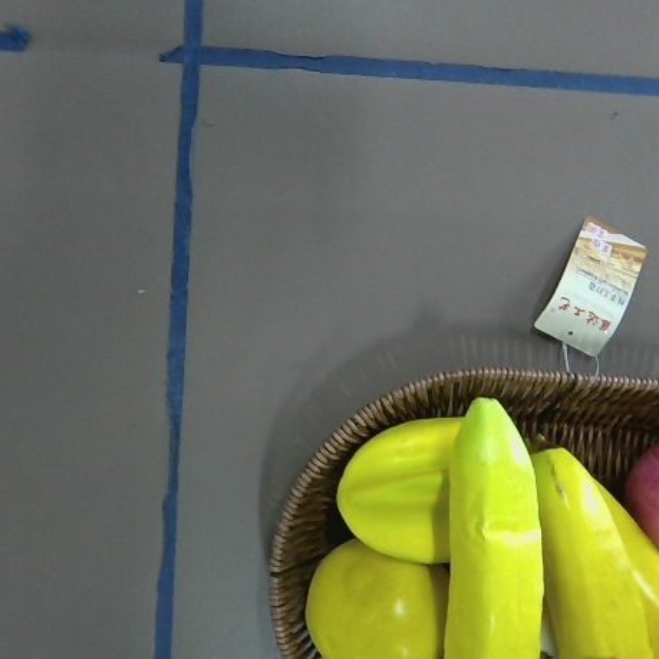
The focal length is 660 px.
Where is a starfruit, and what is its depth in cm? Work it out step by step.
Location: (392, 490)
Edges: (389, 554), (403, 424)
Size in pixels = sqrt((403 - 389)^2 + (554 - 424)^2) = 131 px
True size: about 6.5 cm
Depth = focal length * true size / size in pixels = 660 * 6.5 / 131 = 32.7 cm
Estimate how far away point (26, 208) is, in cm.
36.7
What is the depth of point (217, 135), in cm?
36.9
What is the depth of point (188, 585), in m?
0.390
